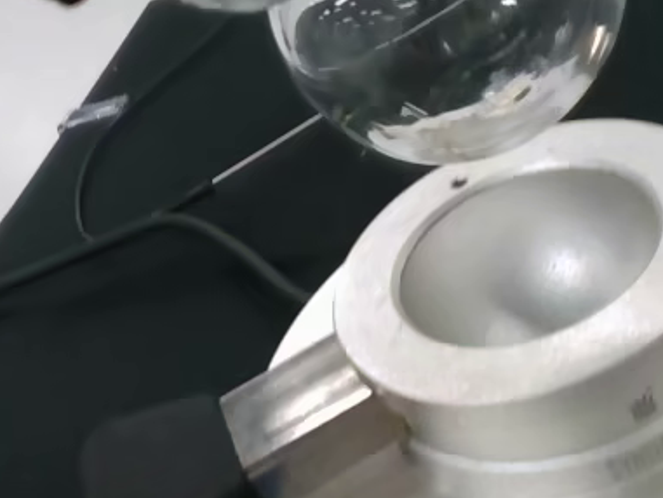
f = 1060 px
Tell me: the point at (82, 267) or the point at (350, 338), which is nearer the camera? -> the point at (350, 338)
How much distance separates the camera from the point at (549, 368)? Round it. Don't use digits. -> seventeen centimetres
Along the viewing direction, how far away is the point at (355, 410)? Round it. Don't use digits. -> nineteen centimetres
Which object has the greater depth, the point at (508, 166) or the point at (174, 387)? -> the point at (174, 387)
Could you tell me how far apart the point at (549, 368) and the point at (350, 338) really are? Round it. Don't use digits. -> four centimetres
